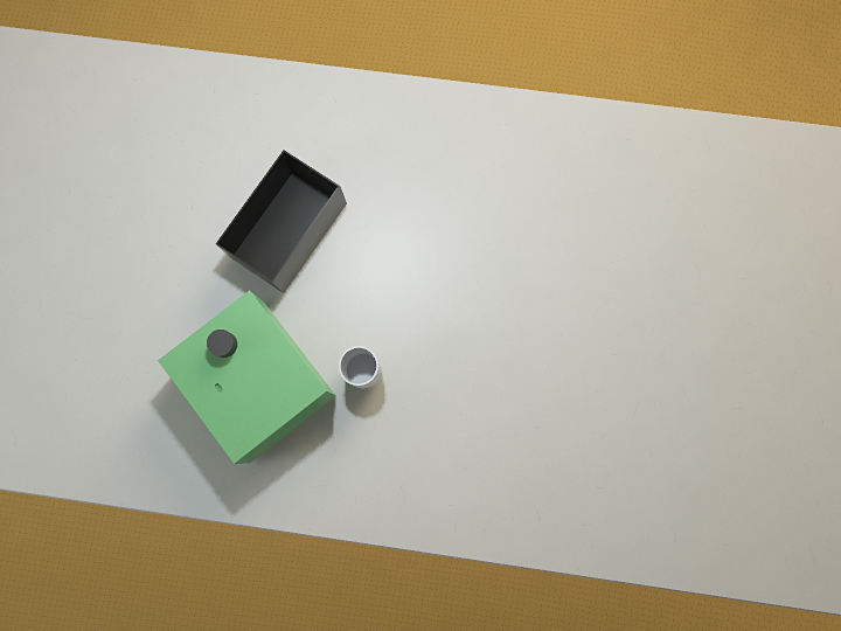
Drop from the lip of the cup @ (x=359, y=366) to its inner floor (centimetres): 5.3
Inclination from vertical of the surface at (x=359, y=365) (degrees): 90
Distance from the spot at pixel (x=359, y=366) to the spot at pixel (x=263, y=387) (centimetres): 12.7
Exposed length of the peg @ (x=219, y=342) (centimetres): 2.0
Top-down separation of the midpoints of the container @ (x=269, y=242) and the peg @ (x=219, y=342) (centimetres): 16.5
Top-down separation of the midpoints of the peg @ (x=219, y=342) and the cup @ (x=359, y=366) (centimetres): 15.3
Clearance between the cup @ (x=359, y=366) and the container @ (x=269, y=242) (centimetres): 11.7
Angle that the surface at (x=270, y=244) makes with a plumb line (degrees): 90
